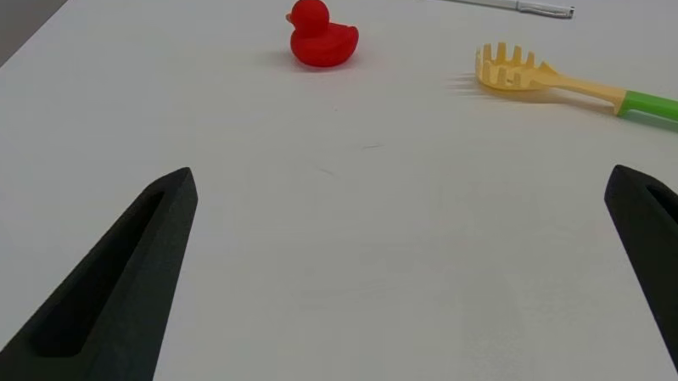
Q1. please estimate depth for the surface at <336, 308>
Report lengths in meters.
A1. 0.235 meters

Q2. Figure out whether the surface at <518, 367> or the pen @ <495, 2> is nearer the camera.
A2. the surface at <518, 367>

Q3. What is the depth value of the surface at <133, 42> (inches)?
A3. 17.8 inches

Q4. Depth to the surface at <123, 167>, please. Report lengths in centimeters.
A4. 32.1 centimeters

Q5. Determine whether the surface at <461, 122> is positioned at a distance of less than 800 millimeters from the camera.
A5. yes

